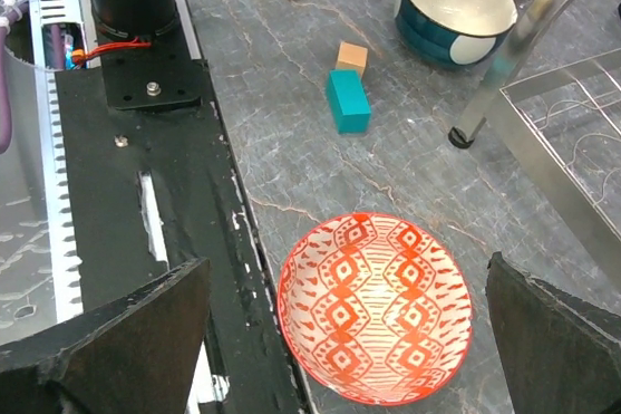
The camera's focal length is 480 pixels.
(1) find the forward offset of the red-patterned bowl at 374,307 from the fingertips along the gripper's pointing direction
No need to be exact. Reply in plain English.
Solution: To be level with the red-patterned bowl at 374,307, the gripper must still advance 8 cm.
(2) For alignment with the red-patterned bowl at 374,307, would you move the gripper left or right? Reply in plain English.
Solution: Measured against the claw, the red-patterned bowl at 374,307 lies right.
